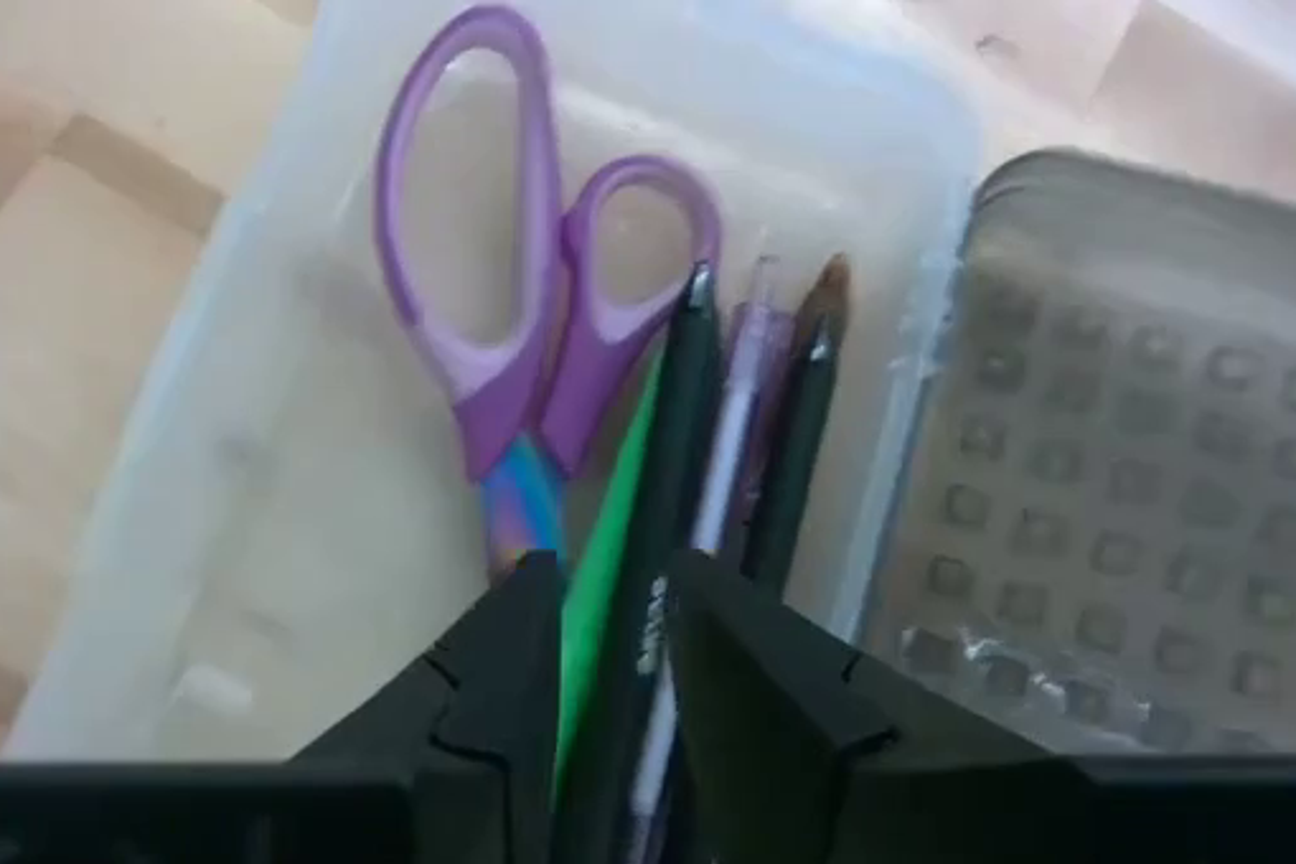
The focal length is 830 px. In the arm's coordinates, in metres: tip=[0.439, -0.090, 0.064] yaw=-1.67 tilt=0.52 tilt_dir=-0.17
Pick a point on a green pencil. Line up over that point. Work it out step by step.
Green pencil: at (603, 573)
Where the gripper would land: (596, 590)
Error right in the image ≈ 0.001 m
Error up in the image ≈ 0.003 m
Image right, in the arm's axes = (cos(yaw), sin(yaw)) = (cos(-1.67), sin(-1.67)) = (-0.099, -0.995)
Image up, in the arm's axes = (-sin(yaw), cos(yaw)) = (0.995, -0.099)
Move = error right · image right + error up · image up = 0.001 · (-0.099, -0.995) + 0.003 · (0.995, -0.099) = (0.003, -0.001) m
Goal = tip + move = (0.439, -0.090) + (0.003, -0.001) = (0.442, -0.091) m
Distance to move = √(0.003² + (-0.001)²) = 0.003 m
Lined up before moving (within 0.02 m)? 0.003 < 0.02, so yes
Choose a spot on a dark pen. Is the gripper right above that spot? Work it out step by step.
Dark pen: at (672, 484)
Where the gripper would land: (596, 590)
Error right in the image ≈ 0.015 m
Error up in the image ≈ 0.021 m
Image right, in the arm's axes = (cos(yaw), sin(yaw)) = (cos(-1.67), sin(-1.67)) = (-0.099, -0.995)
Image up, in the arm's axes = (-sin(yaw), cos(yaw)) = (0.995, -0.099)
Move = error right · image right + error up · image up = 0.015 · (-0.099, -0.995) + 0.021 · (0.995, -0.099) = (0.019, -0.017) m
Goal = tip + move = (0.439, -0.090) + (0.019, -0.017) = (0.458, -0.107) m
Distance to move = √(0.019² + (-0.017)²) = 0.025 m
Lined up (within 0.02 m)? 0.025 ≥ 0.02, so no
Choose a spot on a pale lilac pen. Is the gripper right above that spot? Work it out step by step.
Pale lilac pen: at (730, 435)
Where the gripper would land: (596, 590)
Error right in the image ≈ 0.029 m
Error up in the image ≈ 0.032 m
Image right, in the arm's axes = (cos(yaw), sin(yaw)) = (cos(-1.67), sin(-1.67)) = (-0.099, -0.995)
Image up, in the arm's axes = (-sin(yaw), cos(yaw)) = (0.995, -0.099)
Move = error right · image right + error up · image up = 0.029 · (-0.099, -0.995) + 0.032 · (0.995, -0.099) = (0.029, -0.032) m
Goal = tip + move = (0.439, -0.090) + (0.029, -0.032) = (0.468, -0.122) m
Distance to move = √(0.029² + (-0.032)²) = 0.043 m
Lined up (within 0.02 m)? 0.043 ≥ 0.02, so no
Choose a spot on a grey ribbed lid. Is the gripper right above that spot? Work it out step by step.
Grey ribbed lid: at (1119, 484)
Where the gripper would land: (596, 590)
Error right in the image ≈ 0.123 m
Error up in the image ≈ 0.024 m
Image right, in the arm's axes = (cos(yaw), sin(yaw)) = (cos(-1.67), sin(-1.67)) = (-0.099, -0.995)
Image up, in the arm's axes = (-sin(yaw), cos(yaw)) = (0.995, -0.099)
Move = error right · image right + error up · image up = 0.123 · (-0.099, -0.995) + 0.024 · (0.995, -0.099) = (0.012, -0.125) m
Goal = tip + move = (0.439, -0.090) + (0.012, -0.125) = (0.451, -0.215) m
Distance to move = √(0.012² + (-0.125)²) = 0.126 m
Lined up (within 0.02 m)? 0.126 ≥ 0.02, so no
